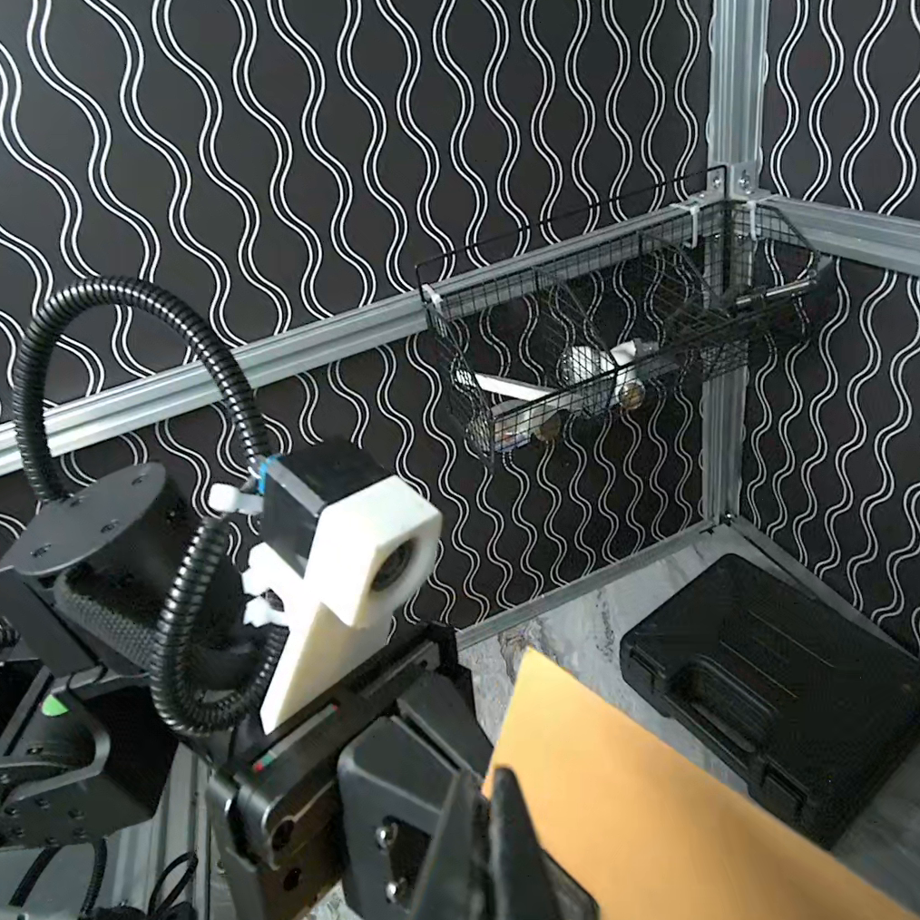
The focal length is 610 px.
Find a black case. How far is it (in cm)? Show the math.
Position in the image: (775, 681)
Edge pixels: (716, 755), (836, 610)
Span in the image = √((836 - 716)² + (755 - 610)²) = 188 px
True span ≈ 18.7 cm
Depth = focal length × true span / span in the image = 610 × 18.7 / 188 = 60.7 cm
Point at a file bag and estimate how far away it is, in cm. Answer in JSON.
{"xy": [680, 831], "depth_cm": 13.7}
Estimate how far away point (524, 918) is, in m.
0.065
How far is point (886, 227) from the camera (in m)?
0.507
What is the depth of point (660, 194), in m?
0.669
